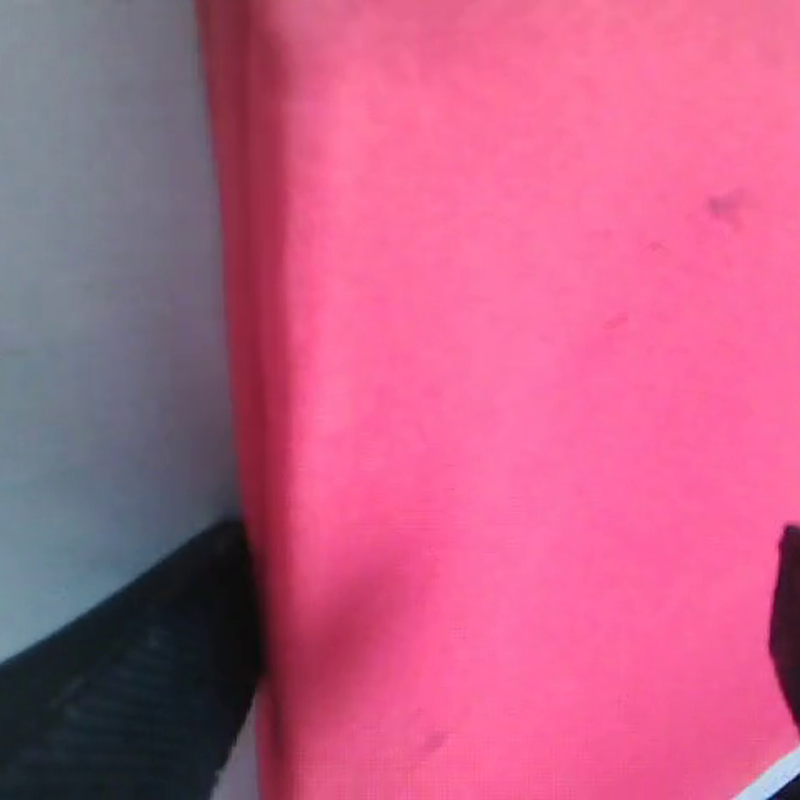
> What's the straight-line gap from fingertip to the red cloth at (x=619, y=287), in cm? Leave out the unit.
5.4
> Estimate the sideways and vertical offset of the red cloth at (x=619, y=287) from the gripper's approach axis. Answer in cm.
right 1.6; up 3.4
